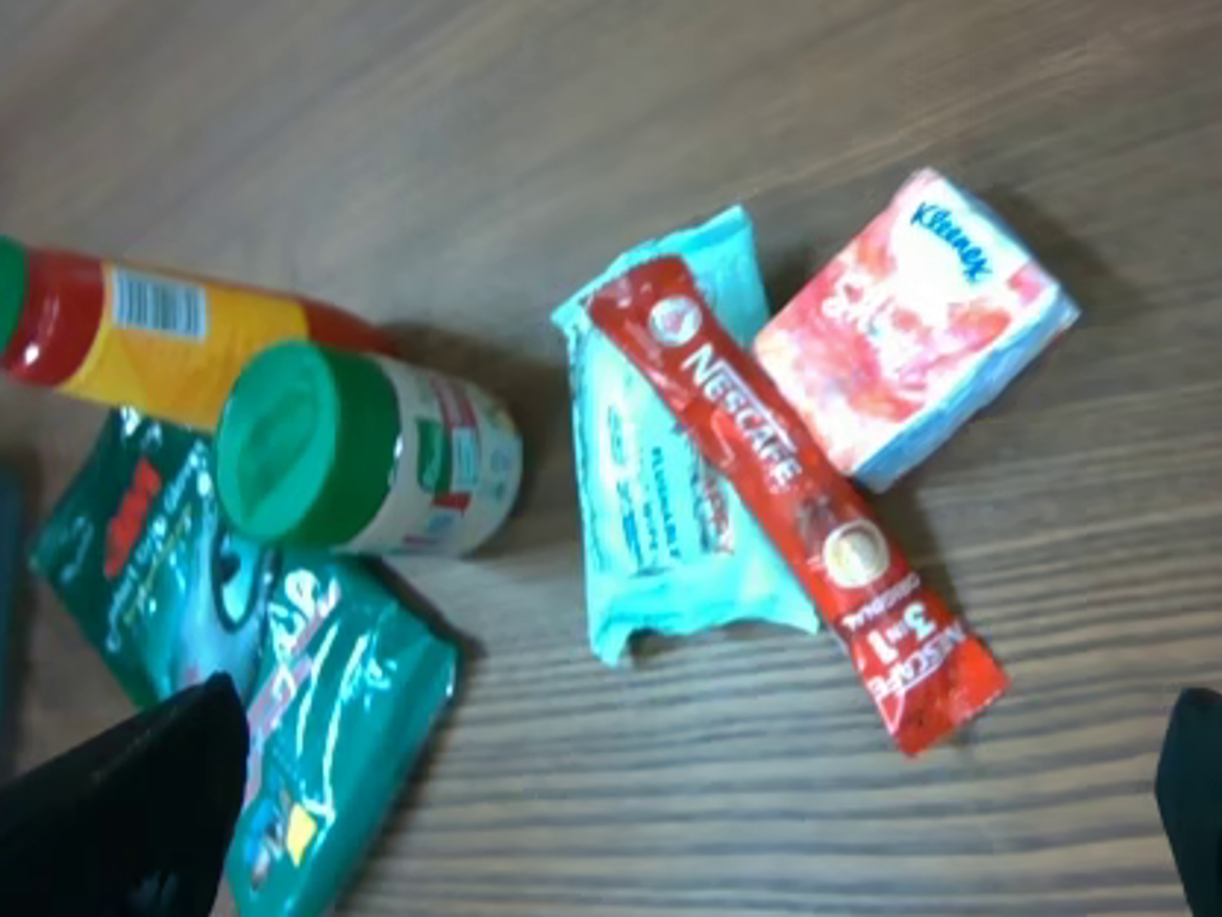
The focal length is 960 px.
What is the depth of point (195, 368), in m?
0.323
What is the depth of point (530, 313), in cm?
36.5
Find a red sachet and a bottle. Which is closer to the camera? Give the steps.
Red sachet: pixel (929, 668), depth: about 24.6 cm
Bottle: pixel (118, 333), depth: about 30.3 cm
Depths: 24.6 < 30.3
Closer: red sachet
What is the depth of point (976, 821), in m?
0.242
